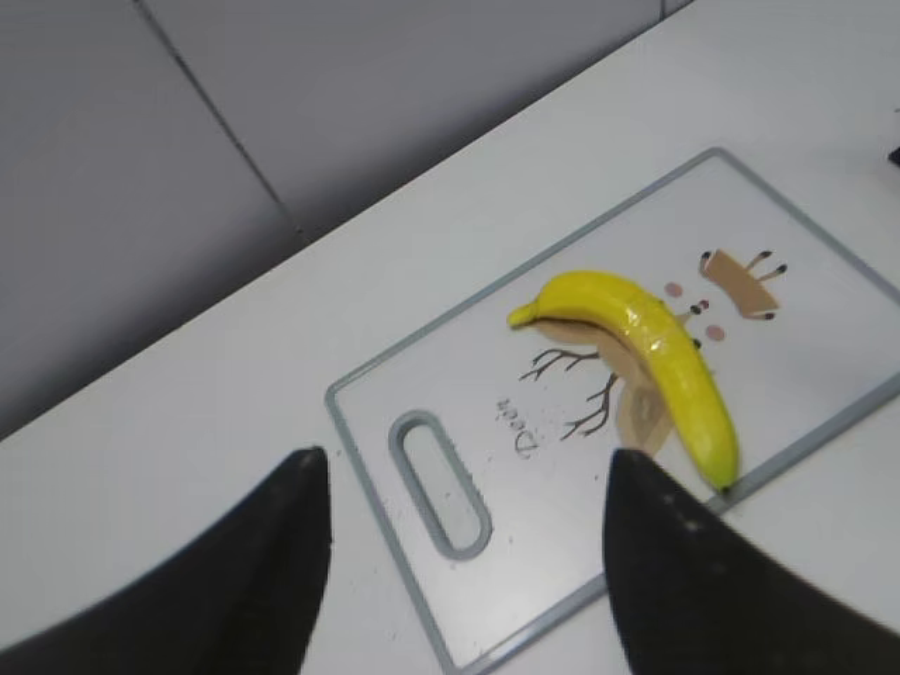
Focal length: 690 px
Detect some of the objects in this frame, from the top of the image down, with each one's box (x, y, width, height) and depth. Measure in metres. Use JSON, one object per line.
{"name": "white cutting board", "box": [328, 149, 572, 525], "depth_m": 0.439}
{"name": "yellow banana", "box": [508, 271, 232, 218], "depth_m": 0.460}

